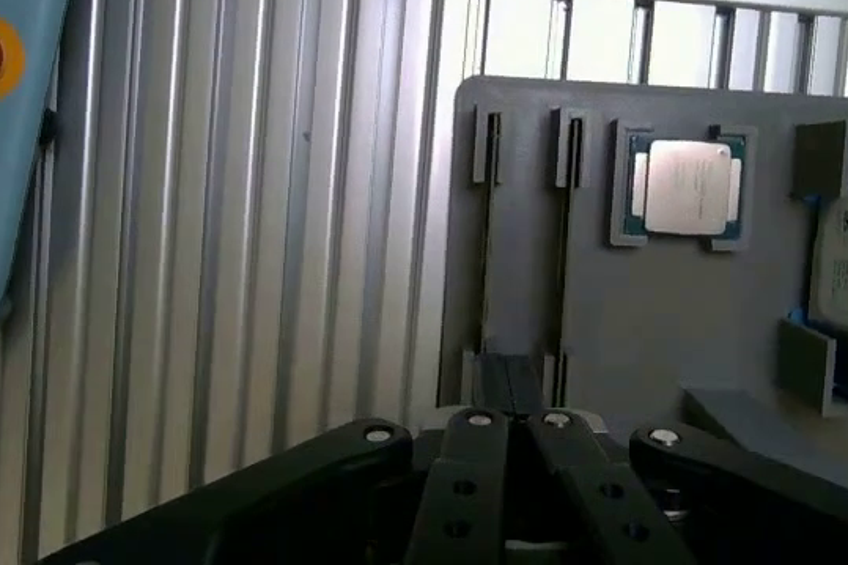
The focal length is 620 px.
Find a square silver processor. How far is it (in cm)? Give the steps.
Position in the image: (689, 195)
Opposite edges: (686, 233), (690, 142)
Apparent size = sqrt((690 - 686)^2 + (233 - 142)^2) = 91 px
Physical size ≈ 4.1 cm
Distance = focal length * physical size / apparent size = 620 * 4.1 / 91 = 27.9 cm
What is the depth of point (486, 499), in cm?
8.2
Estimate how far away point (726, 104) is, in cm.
29.1
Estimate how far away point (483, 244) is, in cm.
29.5
